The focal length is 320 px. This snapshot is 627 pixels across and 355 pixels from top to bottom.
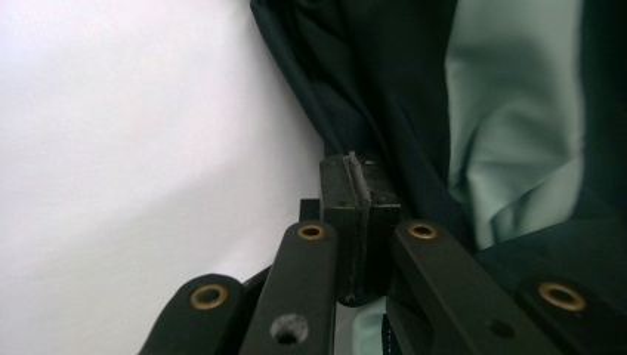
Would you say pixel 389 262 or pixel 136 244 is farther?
pixel 136 244

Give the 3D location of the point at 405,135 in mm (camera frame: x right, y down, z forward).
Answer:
(42, -19, 146)

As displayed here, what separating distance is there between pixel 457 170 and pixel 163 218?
13.2cm

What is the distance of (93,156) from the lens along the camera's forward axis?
4.73 inches

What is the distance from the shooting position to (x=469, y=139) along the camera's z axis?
0.497 feet

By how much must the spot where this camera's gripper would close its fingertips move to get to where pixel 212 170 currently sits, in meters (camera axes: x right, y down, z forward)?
(-0.052, -0.005, 0.023)

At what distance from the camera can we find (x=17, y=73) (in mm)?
122

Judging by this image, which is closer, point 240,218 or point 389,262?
point 389,262

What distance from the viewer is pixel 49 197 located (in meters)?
0.110

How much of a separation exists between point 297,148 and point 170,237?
0.067 meters

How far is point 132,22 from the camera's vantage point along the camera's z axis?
15.0cm

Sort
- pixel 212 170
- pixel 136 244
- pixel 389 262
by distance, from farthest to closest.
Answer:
pixel 212 170 > pixel 136 244 > pixel 389 262

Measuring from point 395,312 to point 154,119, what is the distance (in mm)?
119

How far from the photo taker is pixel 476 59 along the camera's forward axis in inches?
5.62

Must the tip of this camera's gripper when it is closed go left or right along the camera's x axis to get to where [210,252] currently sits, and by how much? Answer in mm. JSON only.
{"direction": "left", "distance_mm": 49}

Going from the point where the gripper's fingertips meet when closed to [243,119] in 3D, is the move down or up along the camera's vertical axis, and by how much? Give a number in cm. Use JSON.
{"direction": "up", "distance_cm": 2.9}

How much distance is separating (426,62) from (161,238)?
0.135 m

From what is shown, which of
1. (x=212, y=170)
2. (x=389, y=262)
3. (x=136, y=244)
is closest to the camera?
(x=389, y=262)

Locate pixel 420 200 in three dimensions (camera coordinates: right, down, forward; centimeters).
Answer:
(4.7, 1.0, 14.1)

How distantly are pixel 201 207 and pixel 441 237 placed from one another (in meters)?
0.091

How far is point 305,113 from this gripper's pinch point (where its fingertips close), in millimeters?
67

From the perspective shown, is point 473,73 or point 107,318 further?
point 473,73

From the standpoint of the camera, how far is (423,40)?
14.7cm

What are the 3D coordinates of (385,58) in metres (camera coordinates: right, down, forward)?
(0.034, -0.056, 0.150)

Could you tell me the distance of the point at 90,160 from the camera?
0.390ft

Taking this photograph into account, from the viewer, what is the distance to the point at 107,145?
12.3 centimetres

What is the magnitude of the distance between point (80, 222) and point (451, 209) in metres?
0.147
